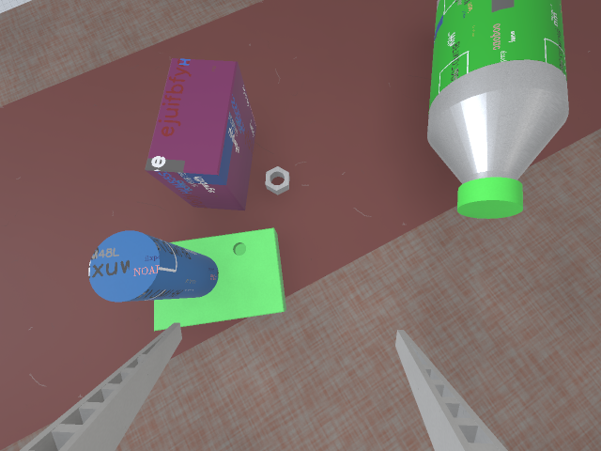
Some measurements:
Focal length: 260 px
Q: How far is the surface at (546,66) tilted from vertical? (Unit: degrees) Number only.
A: 81
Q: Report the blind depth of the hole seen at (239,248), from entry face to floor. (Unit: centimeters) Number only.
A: 0.5
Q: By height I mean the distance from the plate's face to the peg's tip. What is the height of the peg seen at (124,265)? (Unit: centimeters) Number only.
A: 6.5
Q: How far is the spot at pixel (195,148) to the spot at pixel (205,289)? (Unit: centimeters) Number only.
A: 7.4
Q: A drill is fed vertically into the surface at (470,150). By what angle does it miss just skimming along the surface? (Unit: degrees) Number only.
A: 26
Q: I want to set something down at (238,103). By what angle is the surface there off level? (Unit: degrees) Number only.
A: 90
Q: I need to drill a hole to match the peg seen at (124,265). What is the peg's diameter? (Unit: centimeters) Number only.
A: 2.5
